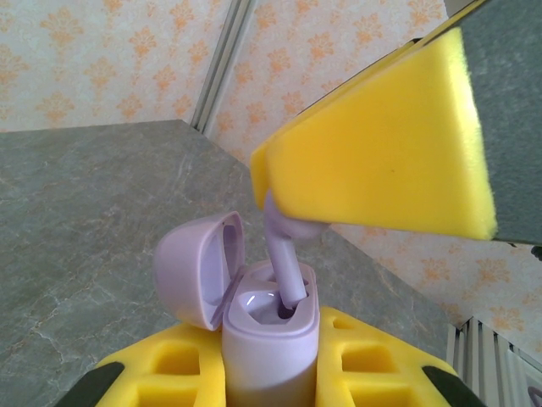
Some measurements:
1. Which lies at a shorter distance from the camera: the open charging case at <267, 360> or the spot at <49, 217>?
open charging case at <267, 360>
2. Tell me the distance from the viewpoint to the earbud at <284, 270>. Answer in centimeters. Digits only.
7.6
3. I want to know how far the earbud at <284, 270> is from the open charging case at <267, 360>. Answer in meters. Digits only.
0.020
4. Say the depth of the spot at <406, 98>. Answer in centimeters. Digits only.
5.4
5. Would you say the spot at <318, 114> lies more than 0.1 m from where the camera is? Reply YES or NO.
NO.
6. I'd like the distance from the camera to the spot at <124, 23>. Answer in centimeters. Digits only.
54.4
